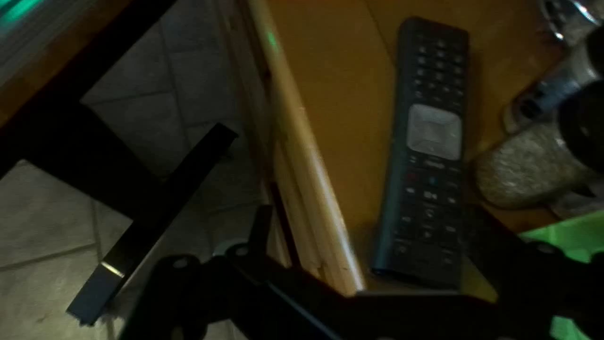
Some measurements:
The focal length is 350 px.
The remote at (427, 160) lies at roughly 0.227 m from the camera.
Pixel (226, 195) lies at roughly 1.026 m from the camera.
The range from the camera to pixel (306, 145) is 0.249 m.
The estimated distance from pixel (405, 121) to the remote at (427, 160) is 0.032 m.
The offset in depth of pixel (564, 48) relative to pixel (405, 121) is 0.055 m.
